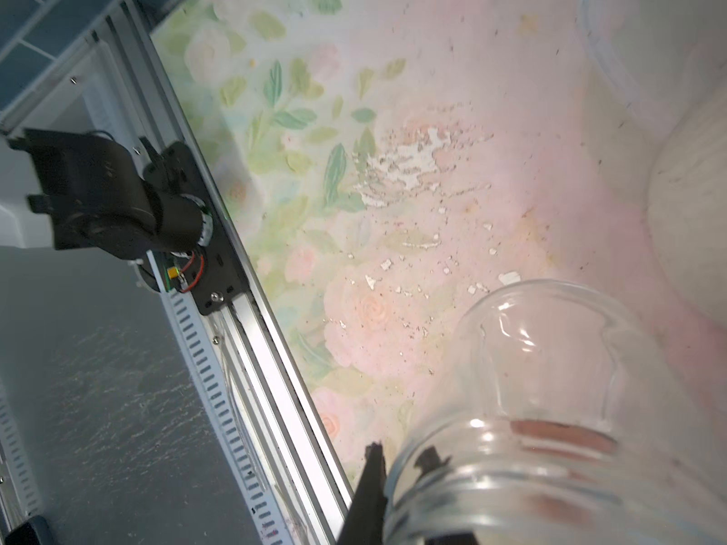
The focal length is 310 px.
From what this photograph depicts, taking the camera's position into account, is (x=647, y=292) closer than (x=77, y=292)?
Yes

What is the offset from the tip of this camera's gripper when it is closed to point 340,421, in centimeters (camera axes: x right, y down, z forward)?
(-3.6, 10.3, 25.2)

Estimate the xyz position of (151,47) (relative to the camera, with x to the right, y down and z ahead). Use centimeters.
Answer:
(-28.1, -28.0, 45.5)

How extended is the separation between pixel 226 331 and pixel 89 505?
0.32 m

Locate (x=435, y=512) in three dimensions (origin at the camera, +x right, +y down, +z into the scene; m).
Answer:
(0.016, 0.050, 0.065)

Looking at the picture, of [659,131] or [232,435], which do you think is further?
[232,435]

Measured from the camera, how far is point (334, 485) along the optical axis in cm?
34.5

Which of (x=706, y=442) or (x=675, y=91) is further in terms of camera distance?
(x=675, y=91)

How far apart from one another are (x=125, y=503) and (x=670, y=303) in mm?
677

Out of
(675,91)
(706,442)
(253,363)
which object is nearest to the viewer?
(706,442)

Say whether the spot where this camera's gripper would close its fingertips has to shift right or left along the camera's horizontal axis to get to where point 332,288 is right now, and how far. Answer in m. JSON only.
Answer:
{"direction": "left", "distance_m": 0.045}

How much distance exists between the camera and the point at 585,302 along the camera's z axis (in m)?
0.27

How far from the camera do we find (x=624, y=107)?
26.6 cm

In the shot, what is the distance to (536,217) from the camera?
28.7cm

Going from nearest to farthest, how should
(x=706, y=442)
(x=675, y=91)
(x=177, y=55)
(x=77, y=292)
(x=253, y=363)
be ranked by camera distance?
1. (x=706, y=442)
2. (x=675, y=91)
3. (x=253, y=363)
4. (x=177, y=55)
5. (x=77, y=292)

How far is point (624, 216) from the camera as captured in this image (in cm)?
26.2

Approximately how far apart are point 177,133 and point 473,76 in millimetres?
376

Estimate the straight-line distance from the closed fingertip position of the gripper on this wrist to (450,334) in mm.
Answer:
229

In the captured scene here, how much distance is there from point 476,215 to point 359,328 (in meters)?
0.17

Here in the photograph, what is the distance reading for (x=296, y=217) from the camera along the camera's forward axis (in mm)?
372

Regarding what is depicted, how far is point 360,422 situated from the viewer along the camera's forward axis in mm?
337

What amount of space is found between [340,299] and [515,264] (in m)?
0.19

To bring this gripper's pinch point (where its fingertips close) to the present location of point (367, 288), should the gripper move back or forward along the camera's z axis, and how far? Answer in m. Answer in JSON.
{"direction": "forward", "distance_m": 0.247}

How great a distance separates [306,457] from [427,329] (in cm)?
19.9

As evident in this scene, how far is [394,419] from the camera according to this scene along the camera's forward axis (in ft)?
1.06

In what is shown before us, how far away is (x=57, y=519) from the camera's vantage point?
1.561 ft

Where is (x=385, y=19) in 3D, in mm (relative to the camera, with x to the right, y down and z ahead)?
(26, -262, 347)
